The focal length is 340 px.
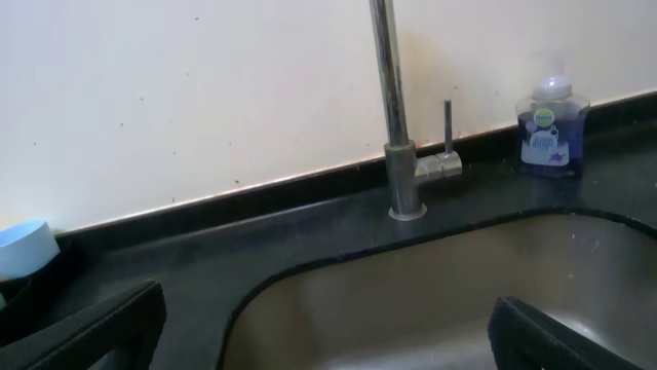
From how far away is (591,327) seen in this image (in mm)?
336

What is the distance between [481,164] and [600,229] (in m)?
0.164

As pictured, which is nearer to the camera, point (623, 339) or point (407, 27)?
point (623, 339)

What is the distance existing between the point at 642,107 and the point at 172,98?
0.645m

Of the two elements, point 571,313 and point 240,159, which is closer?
point 571,313

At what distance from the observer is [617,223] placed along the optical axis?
32.7cm

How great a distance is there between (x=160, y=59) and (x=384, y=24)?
10.88 inches

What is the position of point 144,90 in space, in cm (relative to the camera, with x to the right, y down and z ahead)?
(-23.3, -12.4, 42.6)

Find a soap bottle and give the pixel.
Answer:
[553,127]

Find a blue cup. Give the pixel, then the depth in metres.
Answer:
(23, 247), 0.416 metres

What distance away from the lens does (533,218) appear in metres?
0.359

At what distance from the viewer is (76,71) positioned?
413 mm

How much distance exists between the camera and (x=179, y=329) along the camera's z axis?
0.318 metres

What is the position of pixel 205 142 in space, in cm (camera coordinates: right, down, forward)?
(-16.4, -6.2, 45.5)

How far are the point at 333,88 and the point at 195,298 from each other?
299 mm

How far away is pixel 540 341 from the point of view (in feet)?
0.246

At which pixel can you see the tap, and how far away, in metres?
[395,103], 0.353 metres

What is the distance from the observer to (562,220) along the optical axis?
0.354 meters

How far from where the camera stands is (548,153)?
407 mm
